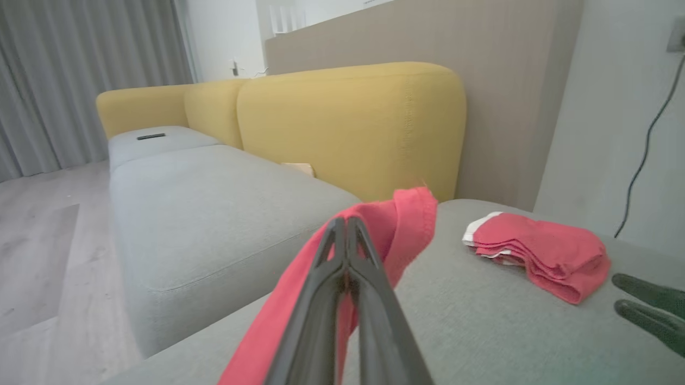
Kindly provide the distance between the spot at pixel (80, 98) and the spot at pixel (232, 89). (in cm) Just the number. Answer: 224.3
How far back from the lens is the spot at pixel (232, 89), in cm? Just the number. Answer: 148.3
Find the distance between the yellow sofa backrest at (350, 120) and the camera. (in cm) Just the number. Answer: 76.9
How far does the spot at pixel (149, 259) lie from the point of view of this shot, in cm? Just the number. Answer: 49.8
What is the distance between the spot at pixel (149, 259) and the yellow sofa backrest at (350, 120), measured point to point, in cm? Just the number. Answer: 58.4
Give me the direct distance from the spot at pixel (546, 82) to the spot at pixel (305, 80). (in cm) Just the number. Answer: 72.3
